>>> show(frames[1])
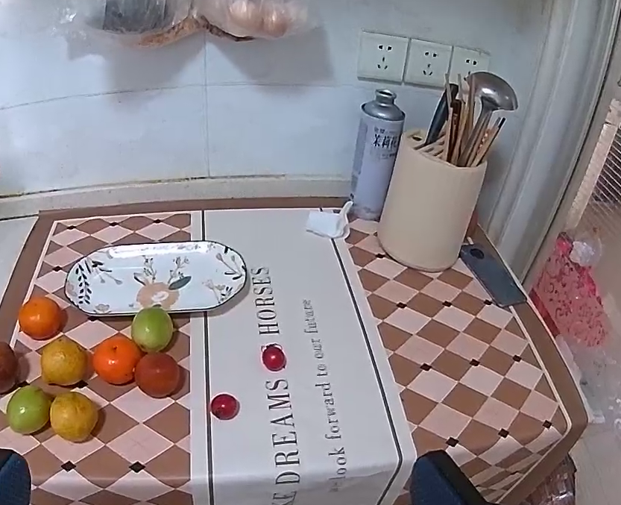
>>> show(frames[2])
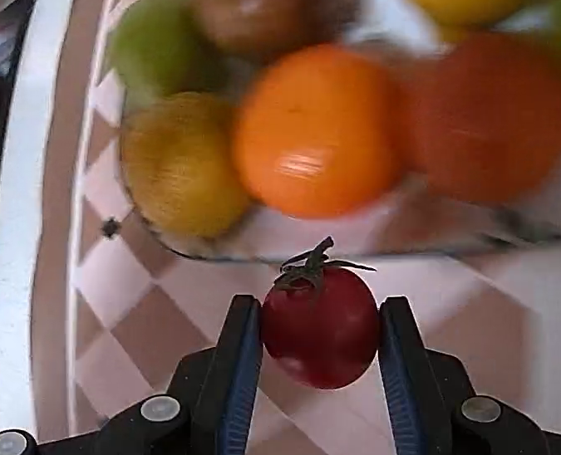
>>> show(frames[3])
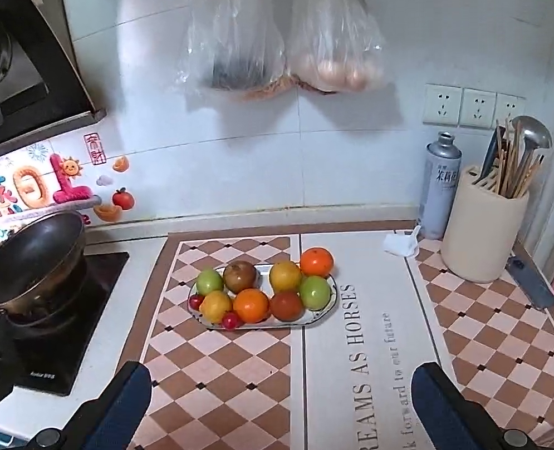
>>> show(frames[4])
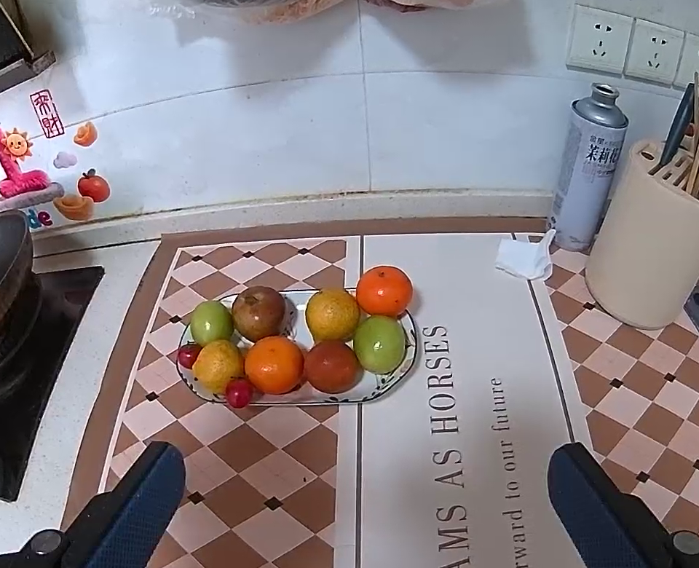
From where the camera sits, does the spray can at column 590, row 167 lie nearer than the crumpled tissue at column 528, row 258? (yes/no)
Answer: Yes.
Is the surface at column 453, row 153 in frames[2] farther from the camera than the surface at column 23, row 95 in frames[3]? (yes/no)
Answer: No.
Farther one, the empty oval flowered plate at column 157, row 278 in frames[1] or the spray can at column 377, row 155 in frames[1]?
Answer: The spray can.
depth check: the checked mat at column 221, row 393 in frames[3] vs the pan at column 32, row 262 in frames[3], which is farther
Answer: The pan.
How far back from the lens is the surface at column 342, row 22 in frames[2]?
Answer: 8.7 inches.
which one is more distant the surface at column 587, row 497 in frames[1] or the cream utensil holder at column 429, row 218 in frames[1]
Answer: The surface at column 587, row 497 in frames[1].
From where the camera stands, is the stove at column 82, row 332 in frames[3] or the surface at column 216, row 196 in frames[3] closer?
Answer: The stove at column 82, row 332 in frames[3].
